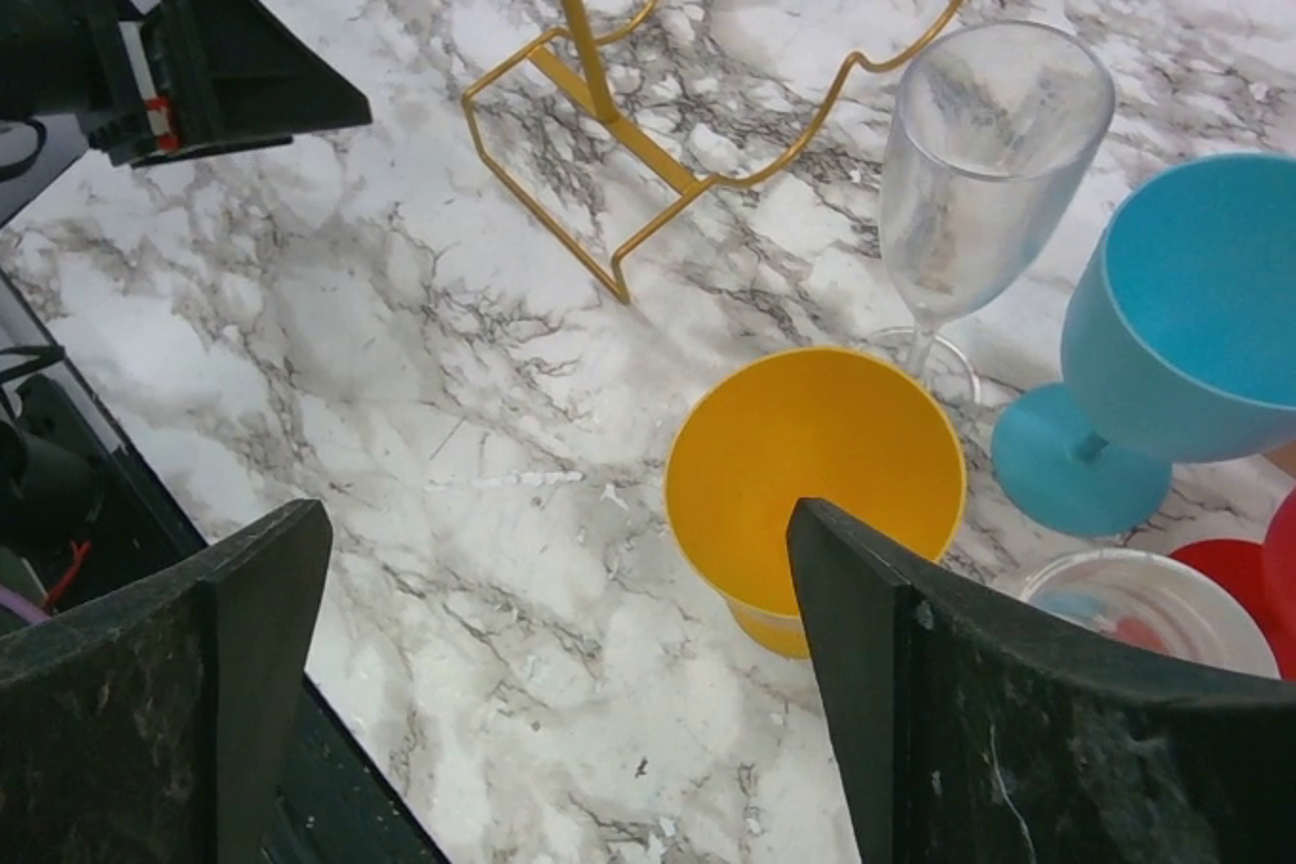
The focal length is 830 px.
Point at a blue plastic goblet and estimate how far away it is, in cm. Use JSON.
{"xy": [1226, 333], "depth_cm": 28.1}
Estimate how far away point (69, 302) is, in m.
0.559
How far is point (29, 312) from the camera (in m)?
0.563
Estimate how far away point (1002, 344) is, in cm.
40.6
